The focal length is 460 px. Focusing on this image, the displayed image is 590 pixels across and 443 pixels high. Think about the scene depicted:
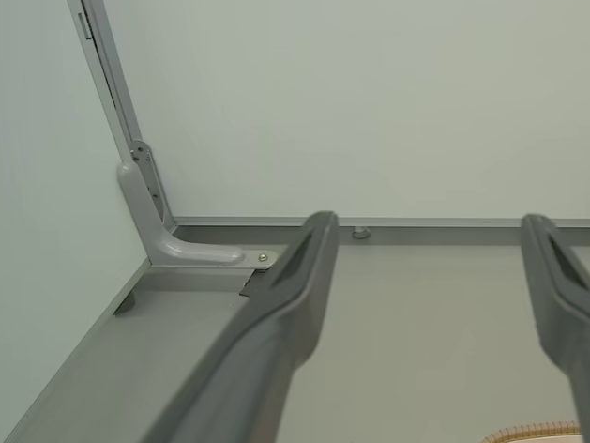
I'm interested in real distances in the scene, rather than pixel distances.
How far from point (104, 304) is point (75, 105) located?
0.930ft

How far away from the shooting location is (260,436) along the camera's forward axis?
0.237 ft

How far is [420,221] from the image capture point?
2.806 feet

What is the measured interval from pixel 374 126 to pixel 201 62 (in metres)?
0.294

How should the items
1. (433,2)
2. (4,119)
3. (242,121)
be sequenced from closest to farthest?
(4,119) < (433,2) < (242,121)

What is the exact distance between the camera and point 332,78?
74.3 cm

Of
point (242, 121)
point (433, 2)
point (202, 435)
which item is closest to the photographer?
point (202, 435)

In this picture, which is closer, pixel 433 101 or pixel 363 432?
pixel 363 432

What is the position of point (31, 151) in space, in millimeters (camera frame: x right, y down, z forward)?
(-299, -83, 615)

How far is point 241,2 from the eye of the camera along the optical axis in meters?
0.711

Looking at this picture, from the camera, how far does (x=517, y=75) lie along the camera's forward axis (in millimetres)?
667

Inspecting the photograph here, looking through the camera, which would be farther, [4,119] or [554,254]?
[4,119]

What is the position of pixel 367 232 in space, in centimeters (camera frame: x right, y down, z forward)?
(15.1, 2.1, 95.1)

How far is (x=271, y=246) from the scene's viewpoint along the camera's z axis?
97.4 centimetres

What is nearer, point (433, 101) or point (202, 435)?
point (202, 435)

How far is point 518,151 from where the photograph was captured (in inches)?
28.92

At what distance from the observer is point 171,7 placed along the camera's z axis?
2.431ft

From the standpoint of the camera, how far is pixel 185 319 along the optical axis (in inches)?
33.43

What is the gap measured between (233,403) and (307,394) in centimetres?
64.4

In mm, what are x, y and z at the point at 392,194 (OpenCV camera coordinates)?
(180, -51, 837)

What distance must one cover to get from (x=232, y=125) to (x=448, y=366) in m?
0.534

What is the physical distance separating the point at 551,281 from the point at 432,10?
680mm

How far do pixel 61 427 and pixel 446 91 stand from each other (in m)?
0.740
